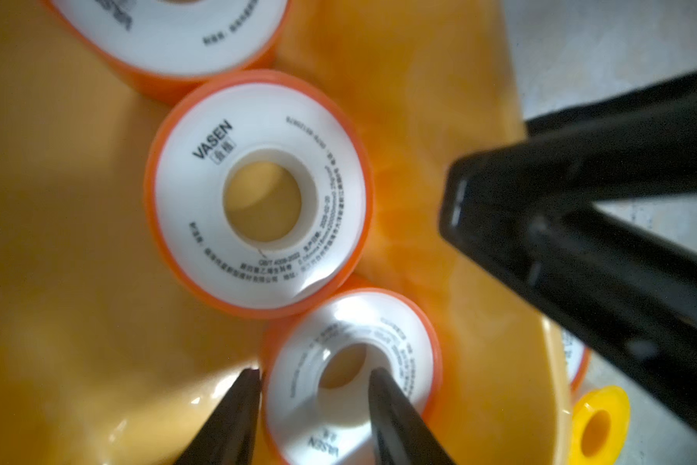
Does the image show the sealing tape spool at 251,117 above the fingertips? yes
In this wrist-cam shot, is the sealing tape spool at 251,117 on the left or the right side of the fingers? left
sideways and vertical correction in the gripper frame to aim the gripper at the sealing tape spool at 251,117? left 2.1 cm / up 8.2 cm
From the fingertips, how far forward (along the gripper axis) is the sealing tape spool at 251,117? 2.5 cm
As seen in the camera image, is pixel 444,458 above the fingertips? no
